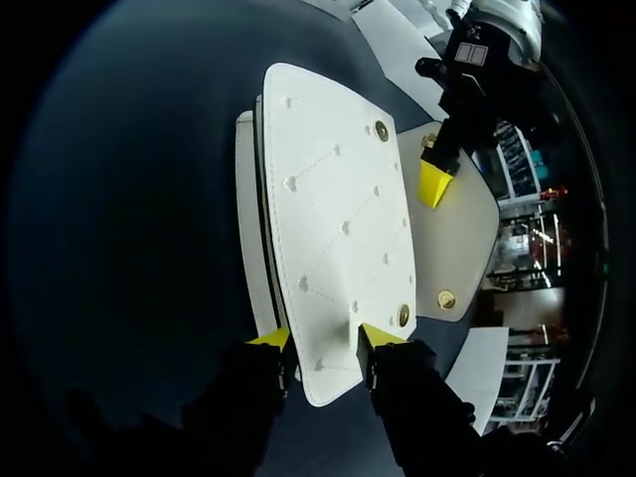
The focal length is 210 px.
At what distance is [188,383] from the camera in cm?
9.2

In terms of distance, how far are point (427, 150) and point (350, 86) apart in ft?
0.653

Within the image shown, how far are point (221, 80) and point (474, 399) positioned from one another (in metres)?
0.668

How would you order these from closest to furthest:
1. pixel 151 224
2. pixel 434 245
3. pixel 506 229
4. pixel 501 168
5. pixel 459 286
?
pixel 151 224 < pixel 459 286 < pixel 434 245 < pixel 501 168 < pixel 506 229

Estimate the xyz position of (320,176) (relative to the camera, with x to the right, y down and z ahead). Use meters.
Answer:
(-0.005, -0.038, 0.110)

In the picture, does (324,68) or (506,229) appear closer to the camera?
(324,68)

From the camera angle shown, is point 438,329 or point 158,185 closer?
point 158,185

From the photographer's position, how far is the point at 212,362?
0.108m

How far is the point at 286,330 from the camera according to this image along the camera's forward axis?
96mm

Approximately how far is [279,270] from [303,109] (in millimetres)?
90

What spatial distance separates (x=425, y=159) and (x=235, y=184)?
150 mm

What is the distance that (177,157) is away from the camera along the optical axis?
106 millimetres

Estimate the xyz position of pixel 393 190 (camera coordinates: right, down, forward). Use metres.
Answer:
(0.050, -0.045, 0.157)

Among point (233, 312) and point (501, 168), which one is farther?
point (501, 168)

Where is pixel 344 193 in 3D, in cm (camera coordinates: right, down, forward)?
(0.8, -3.2, 12.2)

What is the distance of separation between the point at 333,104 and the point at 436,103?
1.835 feet

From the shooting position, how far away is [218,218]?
0.411 ft

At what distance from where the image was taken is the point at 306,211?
10.3 centimetres

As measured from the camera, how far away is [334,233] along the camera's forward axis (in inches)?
4.53

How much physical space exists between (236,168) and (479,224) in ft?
0.633

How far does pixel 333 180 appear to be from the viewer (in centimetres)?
11.6

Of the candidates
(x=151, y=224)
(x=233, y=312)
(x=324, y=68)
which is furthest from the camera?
(x=324, y=68)

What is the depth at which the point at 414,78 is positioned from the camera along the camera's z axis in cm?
35.4
